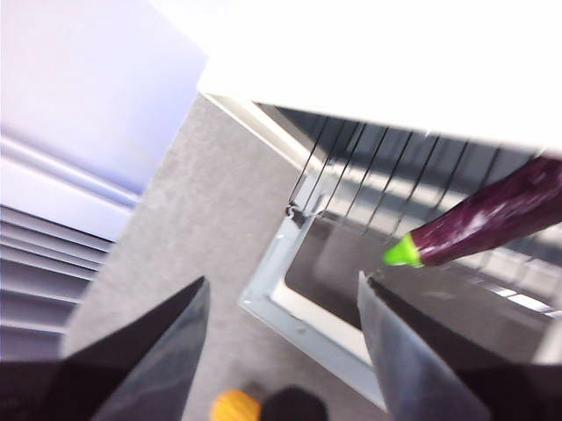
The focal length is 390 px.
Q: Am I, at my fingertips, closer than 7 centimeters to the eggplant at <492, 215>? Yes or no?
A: no
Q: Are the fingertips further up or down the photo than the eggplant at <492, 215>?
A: down
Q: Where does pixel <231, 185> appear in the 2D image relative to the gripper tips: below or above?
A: above
